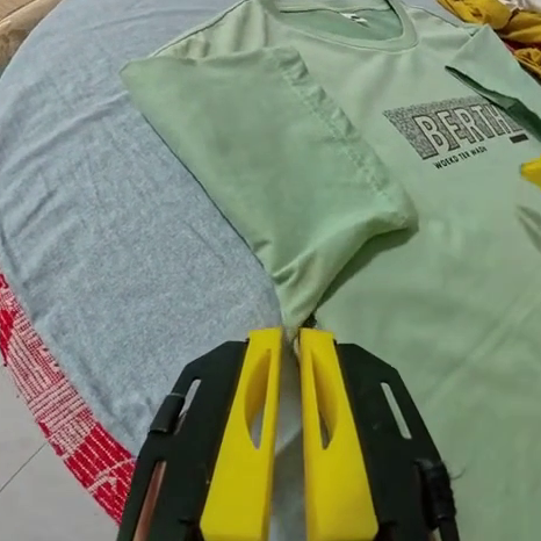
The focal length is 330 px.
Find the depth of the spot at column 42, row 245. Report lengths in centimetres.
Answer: 19.4 cm
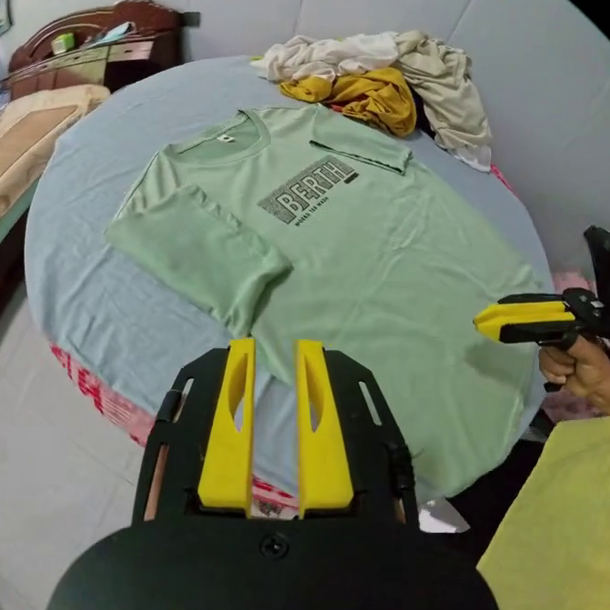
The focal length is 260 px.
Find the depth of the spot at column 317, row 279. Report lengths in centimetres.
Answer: 34.9 cm
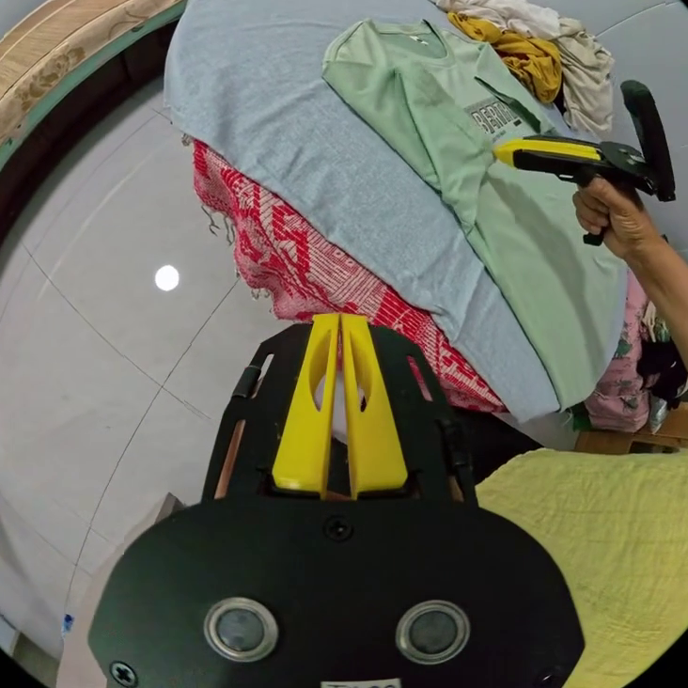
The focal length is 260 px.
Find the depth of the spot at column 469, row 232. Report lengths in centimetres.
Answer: 27.3 cm
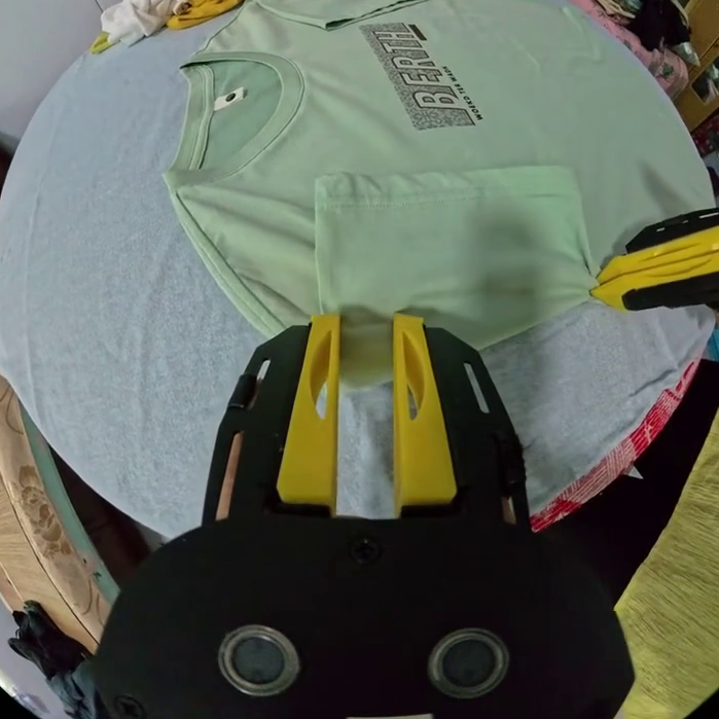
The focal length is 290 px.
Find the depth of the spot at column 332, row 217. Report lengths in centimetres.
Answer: 19.0 cm
